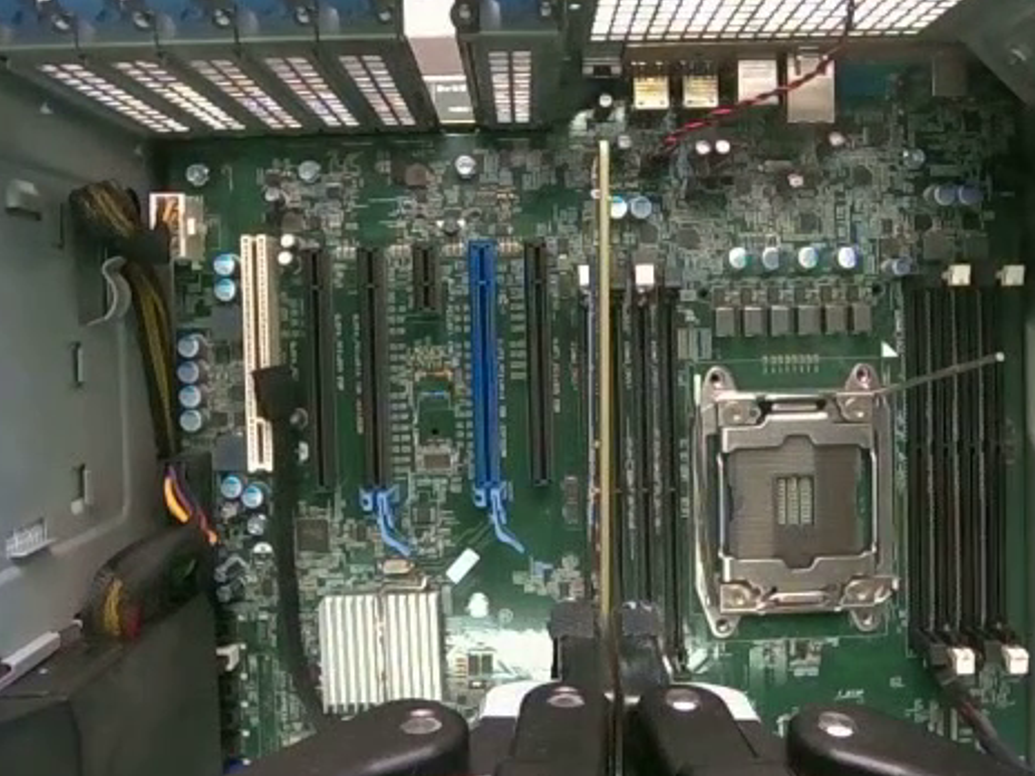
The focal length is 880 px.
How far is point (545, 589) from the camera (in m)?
0.338
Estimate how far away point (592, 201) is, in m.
0.336
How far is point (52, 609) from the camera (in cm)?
25.5
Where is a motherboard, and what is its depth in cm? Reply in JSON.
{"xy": [821, 529], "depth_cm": 33.8}
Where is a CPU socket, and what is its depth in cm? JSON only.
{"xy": [790, 462], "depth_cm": 33.7}
